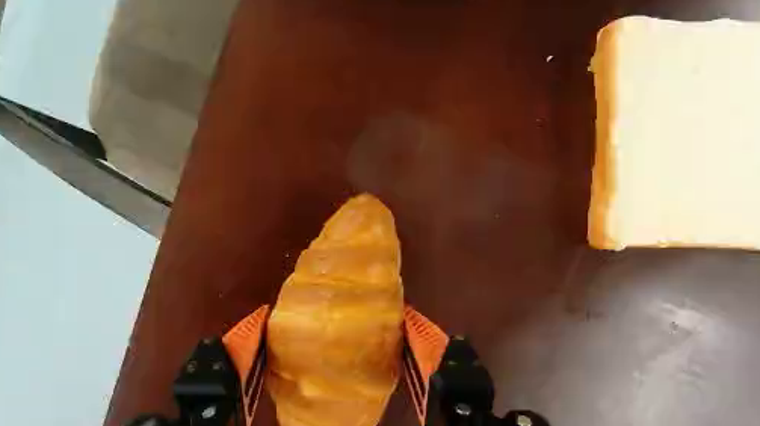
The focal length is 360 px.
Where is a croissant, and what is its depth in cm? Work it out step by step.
Pixel: (337, 316)
Edge pixels: (268, 333), (399, 342)
Size in pixels = √((399 − 268)² + (342 − 333)²) = 131 px
Real size ≈ 5.9 cm
Distance = focal length × real size ÷ size in pixels = 360 × 5.9 ÷ 131 = 16.2 cm
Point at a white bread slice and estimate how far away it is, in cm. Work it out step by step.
Pixel: (700, 98)
Edge pixels: (694, 245), (698, 23)
Size in pixels = √((698 − 694)² + (245 − 23)²) = 222 px
Real size ≈ 10.7 cm
Distance = focal length × real size ÷ size in pixels = 360 × 10.7 ÷ 222 = 17.4 cm
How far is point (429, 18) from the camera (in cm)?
18.5
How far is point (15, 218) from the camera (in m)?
0.937
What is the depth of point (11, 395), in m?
0.987
